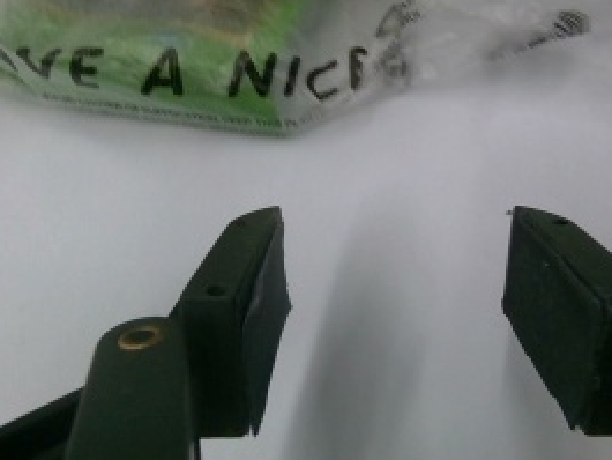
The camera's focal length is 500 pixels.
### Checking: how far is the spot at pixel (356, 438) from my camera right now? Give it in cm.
Looks like 12.3 cm.

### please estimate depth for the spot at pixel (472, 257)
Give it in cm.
Around 14.3 cm.

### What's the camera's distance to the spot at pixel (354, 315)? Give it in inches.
The camera is 5.4 in from the spot at pixel (354, 315).

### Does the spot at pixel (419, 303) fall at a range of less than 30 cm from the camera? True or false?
true

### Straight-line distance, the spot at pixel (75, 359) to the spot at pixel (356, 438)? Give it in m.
It comes to 0.077 m.

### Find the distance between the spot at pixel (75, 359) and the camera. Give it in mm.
It's about 140 mm away.

